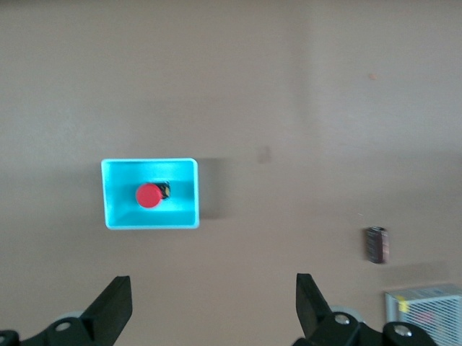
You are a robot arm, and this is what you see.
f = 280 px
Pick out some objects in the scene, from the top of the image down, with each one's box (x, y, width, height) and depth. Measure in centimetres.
- blue plastic tray: [101, 158, 98, 72]; 48.3 cm
- red round lid: [136, 183, 26, 25]; 42.3 cm
- gray mesh basket: [385, 284, 77, 62]; 50.2 cm

